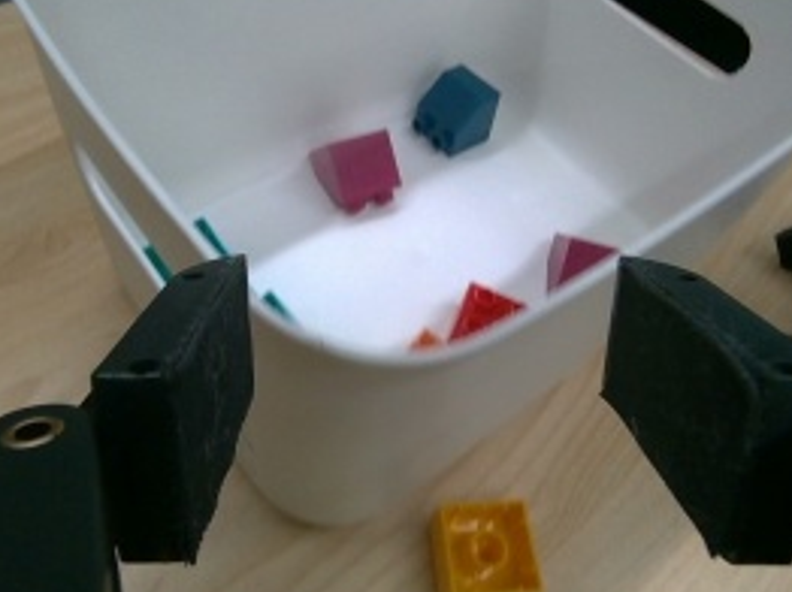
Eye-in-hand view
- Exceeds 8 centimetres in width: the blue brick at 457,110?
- no
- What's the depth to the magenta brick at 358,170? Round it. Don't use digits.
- thirty-one centimetres
